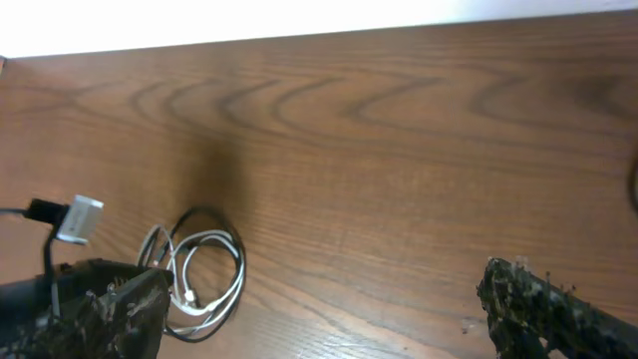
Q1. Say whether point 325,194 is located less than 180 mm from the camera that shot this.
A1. no

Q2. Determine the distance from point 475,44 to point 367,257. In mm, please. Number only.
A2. 255

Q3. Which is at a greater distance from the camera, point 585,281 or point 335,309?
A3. point 335,309

